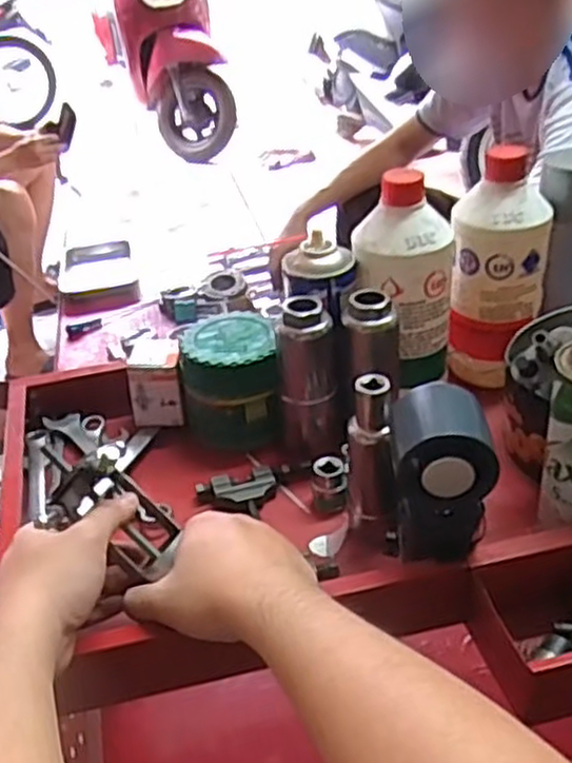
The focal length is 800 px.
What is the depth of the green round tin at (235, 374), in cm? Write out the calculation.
Edge pixels: (231, 312), (232, 452)
Actual span ~ 13.1 cm
Span in pixels = sqrt((232 - 231)**2 + (452 - 312)**2) = 140 px
Distance = focal length * actual span / span in pixels = 800 * 13.1 / 140 = 74.9 cm
